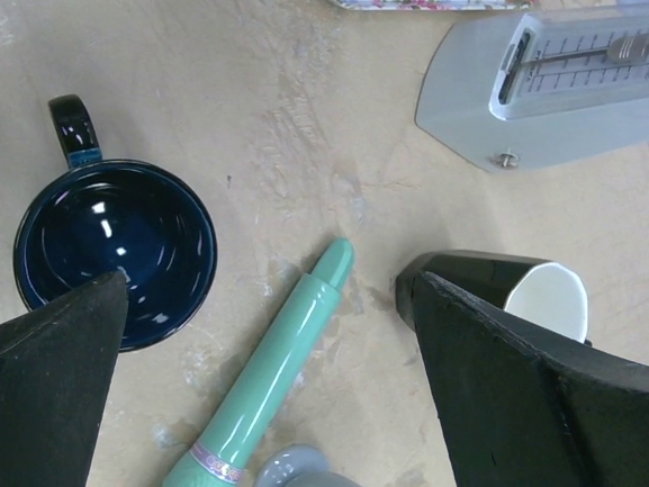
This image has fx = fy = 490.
[INFO] farther target (the navy ceramic mug, the black handle at (69, 113)): The navy ceramic mug.
[INFO] direct distance the navy ceramic mug at (118, 217)–the black handle at (69, 113): 88 millimetres.
[INFO] the black handle at (69, 113) actual length: 32 millimetres.
